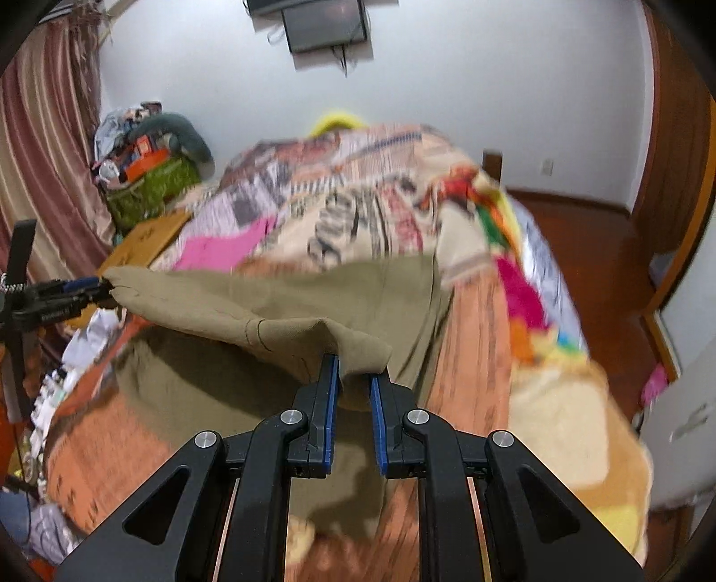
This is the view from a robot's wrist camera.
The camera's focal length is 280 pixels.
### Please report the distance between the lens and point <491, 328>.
27.6 centimeters

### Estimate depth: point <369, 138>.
65.6 centimeters

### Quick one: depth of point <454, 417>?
22.1 centimeters

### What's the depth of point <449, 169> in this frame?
48.4 centimeters

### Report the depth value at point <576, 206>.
134.5 centimeters

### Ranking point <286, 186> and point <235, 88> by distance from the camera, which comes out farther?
point <235, 88>

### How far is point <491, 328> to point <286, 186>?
60.6 centimeters

